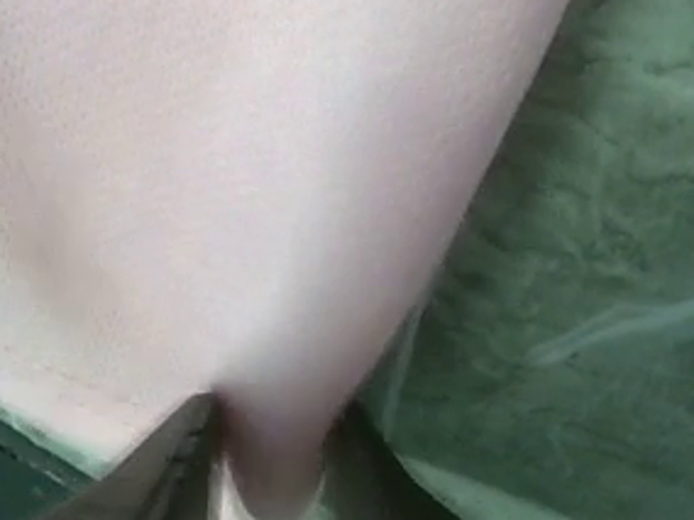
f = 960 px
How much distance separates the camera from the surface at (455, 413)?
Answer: ~14.0cm
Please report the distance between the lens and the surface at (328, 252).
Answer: ~11.2cm
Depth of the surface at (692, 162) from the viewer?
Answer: ~9.9cm
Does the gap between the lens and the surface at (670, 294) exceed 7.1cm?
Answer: yep
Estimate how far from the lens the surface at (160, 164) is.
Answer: ~12.3cm
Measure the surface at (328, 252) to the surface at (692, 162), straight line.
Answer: ~4.0cm
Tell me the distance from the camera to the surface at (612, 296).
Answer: ~11.3cm
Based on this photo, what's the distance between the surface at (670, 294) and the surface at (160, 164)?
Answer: ~6.4cm
